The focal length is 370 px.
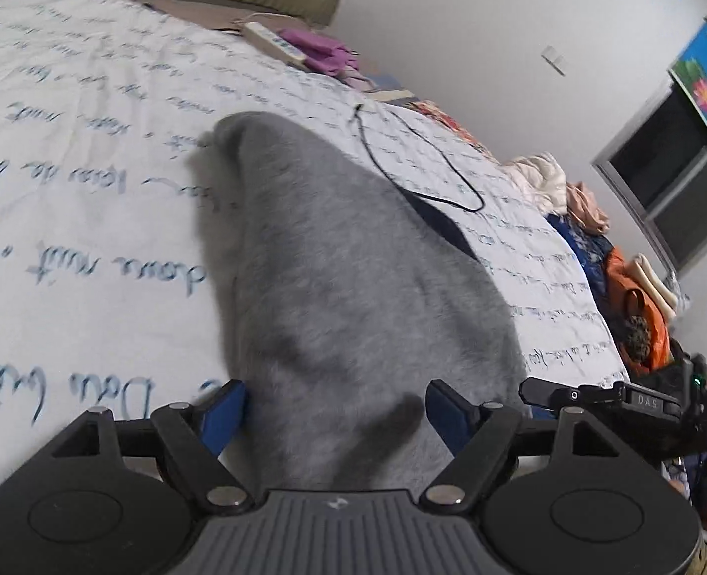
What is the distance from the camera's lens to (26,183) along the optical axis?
14.0 centimetres

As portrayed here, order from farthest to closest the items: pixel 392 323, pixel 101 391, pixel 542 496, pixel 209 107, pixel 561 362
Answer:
1. pixel 561 362
2. pixel 209 107
3. pixel 392 323
4. pixel 101 391
5. pixel 542 496

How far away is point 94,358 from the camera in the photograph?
0.399 ft

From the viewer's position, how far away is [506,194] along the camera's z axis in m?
0.706

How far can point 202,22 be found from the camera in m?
0.676

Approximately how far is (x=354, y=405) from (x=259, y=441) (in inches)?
1.53

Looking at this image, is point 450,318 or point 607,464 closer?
point 607,464

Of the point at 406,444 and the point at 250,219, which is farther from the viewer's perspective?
the point at 250,219

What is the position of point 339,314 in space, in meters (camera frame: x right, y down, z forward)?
(-0.006, 0.012, 0.163)

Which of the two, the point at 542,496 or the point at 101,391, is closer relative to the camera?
the point at 542,496

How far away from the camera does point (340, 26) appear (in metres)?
1.785

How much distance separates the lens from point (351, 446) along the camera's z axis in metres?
0.132

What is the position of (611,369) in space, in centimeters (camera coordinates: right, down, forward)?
(48.2, 14.8, 56.3)

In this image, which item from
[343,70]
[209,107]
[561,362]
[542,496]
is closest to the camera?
[542,496]

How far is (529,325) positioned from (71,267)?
0.452m

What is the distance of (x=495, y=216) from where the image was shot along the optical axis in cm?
63.5

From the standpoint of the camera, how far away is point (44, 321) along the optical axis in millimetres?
114

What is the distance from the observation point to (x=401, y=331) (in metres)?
0.166

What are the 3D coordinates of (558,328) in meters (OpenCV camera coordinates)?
(0.302, 0.059, 0.487)

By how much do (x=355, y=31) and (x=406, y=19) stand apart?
302mm

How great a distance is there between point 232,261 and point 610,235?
8.241ft

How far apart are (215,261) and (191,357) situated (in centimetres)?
6.2

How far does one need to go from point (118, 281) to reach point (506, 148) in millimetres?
2196
